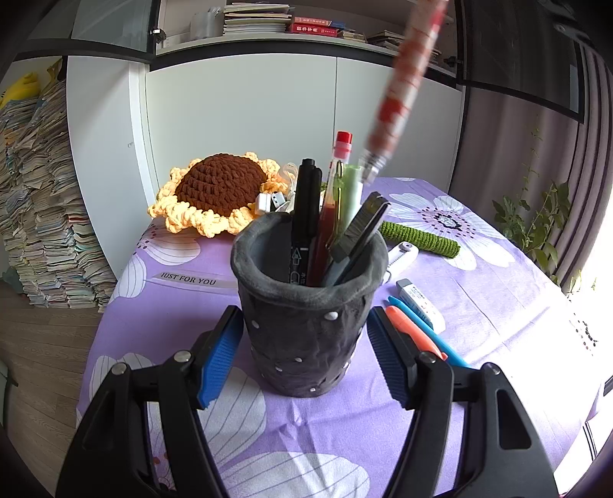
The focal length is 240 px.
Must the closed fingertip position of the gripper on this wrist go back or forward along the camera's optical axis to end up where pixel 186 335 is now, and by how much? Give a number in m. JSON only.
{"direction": "forward", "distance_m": 0.035}

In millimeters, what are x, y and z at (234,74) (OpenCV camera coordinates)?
(-188, -449, 453)

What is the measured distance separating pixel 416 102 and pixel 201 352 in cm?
84.7

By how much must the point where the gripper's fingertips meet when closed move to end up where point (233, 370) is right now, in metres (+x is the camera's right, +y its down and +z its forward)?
(-0.053, 0.051, 0.015)

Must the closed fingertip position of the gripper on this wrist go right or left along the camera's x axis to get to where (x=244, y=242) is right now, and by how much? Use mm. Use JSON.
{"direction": "left", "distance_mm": 28}

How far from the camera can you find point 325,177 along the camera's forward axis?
695 mm

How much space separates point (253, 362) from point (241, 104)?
0.597 m

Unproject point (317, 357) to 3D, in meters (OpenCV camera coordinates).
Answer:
(0.005, 0.050, 0.102)

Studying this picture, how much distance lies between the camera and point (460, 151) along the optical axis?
76.3 centimetres

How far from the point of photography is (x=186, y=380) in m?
0.063

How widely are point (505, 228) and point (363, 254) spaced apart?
62.6cm

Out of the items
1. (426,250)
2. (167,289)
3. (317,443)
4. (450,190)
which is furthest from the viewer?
(450,190)

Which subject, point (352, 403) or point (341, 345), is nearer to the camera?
point (341, 345)

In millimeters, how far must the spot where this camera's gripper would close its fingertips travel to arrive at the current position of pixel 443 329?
132

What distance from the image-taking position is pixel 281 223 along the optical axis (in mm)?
119

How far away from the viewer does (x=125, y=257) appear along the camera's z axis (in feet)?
1.914

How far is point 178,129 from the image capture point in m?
0.496

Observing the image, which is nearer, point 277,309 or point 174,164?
point 277,309

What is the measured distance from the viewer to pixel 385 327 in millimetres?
96

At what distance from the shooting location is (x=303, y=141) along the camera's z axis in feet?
2.021

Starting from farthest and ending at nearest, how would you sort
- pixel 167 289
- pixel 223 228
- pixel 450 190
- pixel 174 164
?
1. pixel 450 190
2. pixel 174 164
3. pixel 223 228
4. pixel 167 289

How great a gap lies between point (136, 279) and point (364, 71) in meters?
0.724

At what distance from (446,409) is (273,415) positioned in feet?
0.369

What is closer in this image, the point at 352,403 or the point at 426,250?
the point at 352,403

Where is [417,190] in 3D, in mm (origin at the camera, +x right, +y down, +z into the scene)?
(238, -129, 459)

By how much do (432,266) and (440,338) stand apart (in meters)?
0.110

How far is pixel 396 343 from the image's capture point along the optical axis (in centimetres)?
8.4
